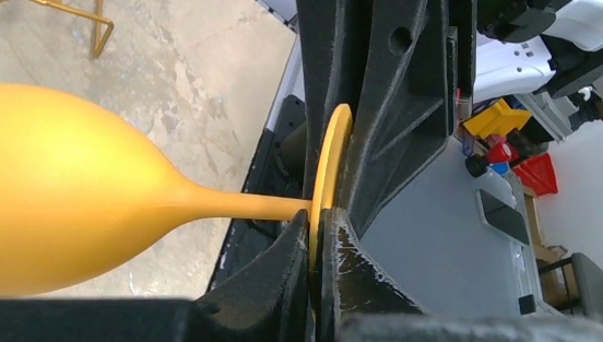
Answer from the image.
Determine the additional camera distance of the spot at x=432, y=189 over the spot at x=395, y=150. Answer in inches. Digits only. 20.7
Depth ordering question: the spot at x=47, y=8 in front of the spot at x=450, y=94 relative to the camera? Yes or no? no
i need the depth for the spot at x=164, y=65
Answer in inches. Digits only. 19.9
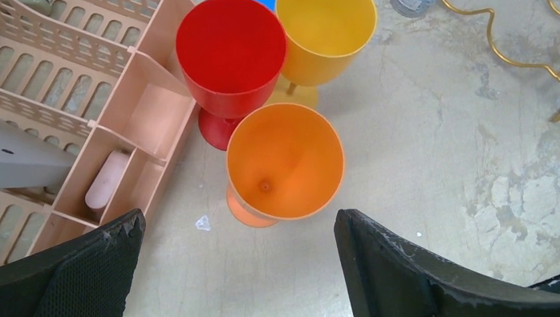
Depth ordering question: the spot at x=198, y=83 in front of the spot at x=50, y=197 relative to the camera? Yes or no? yes
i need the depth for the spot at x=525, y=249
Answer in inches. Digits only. 17.2
